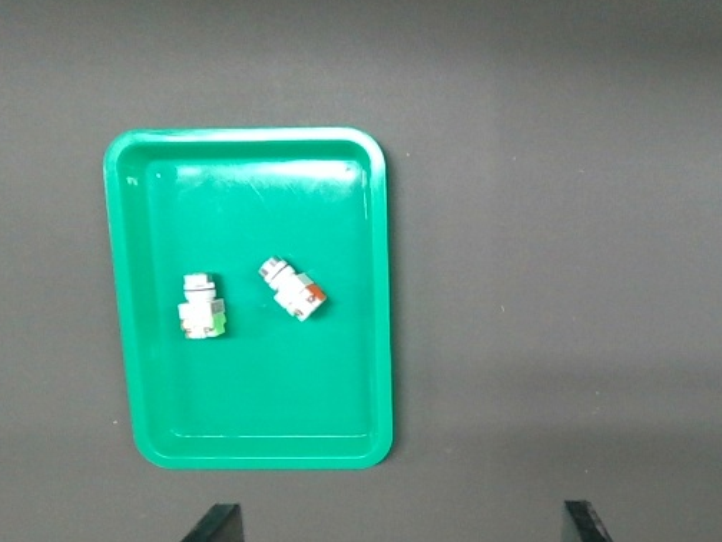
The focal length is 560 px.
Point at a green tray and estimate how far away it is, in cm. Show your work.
Pixel: (284, 392)
Edges: (244, 129), (252, 467)
Span in the image = sqrt((252 - 244)^2 + (467 - 129)^2) = 338 px
Physical span ≈ 33.2 cm
Depth = focal length * physical span / span in the image = 560 * 33.2 / 338 = 55.0 cm
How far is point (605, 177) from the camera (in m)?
0.537
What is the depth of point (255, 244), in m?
0.553
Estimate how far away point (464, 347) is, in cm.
57.0
